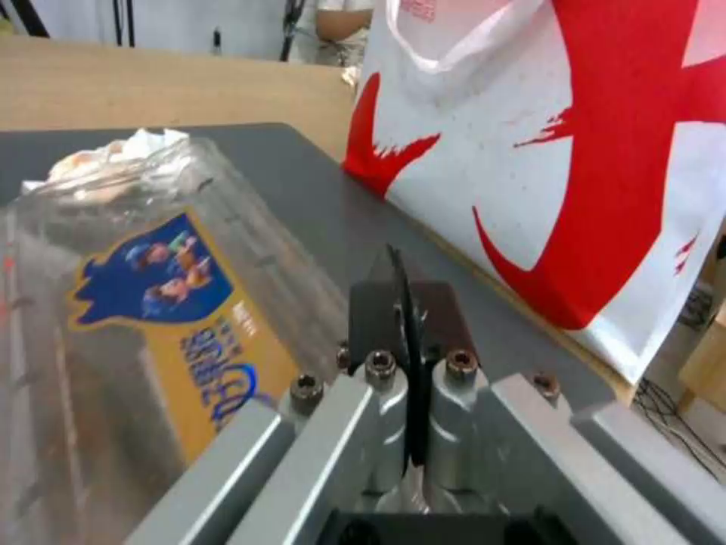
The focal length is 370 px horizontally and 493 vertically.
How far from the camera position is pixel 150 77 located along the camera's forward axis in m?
0.465

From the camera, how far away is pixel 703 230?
0.200 m

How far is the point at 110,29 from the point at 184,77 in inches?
100.01

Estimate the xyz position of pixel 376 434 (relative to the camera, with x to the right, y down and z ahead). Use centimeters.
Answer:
(0.3, 2.7, 8.4)

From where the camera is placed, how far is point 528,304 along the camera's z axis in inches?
11.01

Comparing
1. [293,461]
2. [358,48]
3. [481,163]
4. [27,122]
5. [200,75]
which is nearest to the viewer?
[293,461]

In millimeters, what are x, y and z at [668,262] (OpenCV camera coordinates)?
(178, -5, 209)

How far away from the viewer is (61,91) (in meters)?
0.365

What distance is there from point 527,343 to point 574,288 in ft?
0.133

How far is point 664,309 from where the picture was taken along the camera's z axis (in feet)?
0.718

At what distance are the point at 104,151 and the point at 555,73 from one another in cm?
29.2

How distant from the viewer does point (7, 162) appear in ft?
0.817

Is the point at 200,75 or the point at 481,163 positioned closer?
the point at 481,163

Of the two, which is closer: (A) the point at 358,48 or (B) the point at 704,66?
(B) the point at 704,66

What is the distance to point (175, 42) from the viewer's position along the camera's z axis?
258.3cm

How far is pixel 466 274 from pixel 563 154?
0.102 m

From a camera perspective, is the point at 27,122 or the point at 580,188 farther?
the point at 27,122

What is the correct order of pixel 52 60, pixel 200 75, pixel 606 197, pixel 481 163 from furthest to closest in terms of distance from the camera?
1. pixel 200 75
2. pixel 52 60
3. pixel 481 163
4. pixel 606 197

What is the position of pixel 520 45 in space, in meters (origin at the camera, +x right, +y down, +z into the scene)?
(0.092, -0.100, 0.211)

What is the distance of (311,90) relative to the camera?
0.609 metres

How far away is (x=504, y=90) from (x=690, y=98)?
0.296 feet

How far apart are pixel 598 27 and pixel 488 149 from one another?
78 mm

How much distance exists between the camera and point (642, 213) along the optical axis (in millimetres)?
205
